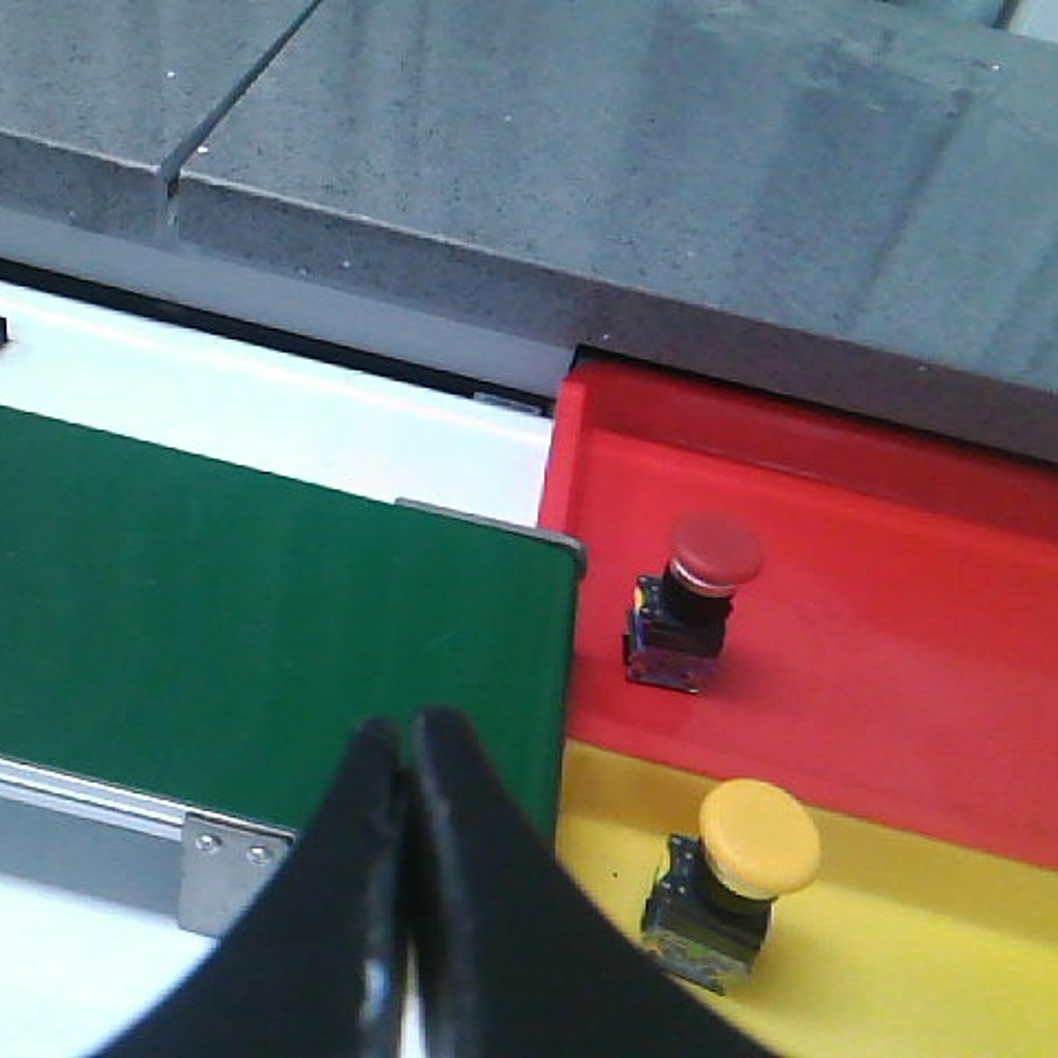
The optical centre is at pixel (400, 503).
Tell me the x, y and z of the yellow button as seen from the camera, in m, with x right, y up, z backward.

(0.110, -0.101, -0.337)

